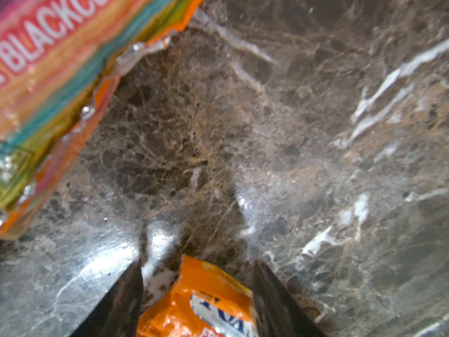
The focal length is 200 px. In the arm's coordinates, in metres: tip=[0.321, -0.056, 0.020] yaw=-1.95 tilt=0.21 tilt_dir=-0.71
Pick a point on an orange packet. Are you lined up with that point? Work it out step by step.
Orange packet: at (199, 307)
Where the gripper would land: (195, 272)
Offset right in the picture ≈ 0.001 m
Offset up in the picture ≈ -0.008 m
Picture right, in the arm's axes = (cos(yaw), sin(yaw)) = (cos(-1.95), sin(-1.95)) = (-0.370, -0.929)
Picture up, in the arm's axes = (-sin(yaw), cos(yaw)) = (0.929, -0.370)
Move = offset right × picture right + offset up × picture up = 0.001 × (-0.370, -0.929) + (-0.008) × (0.929, -0.370) = (-0.008, 0.002) m
New position = tip + move = (0.321, -0.056) + (-0.008, 0.002) = (0.313, -0.054) m
Distance to move = √((-0.008)² + 0.002²) = 0.008 m
Lined up (within 0.02 m)? 0.008 < 0.02, so yes
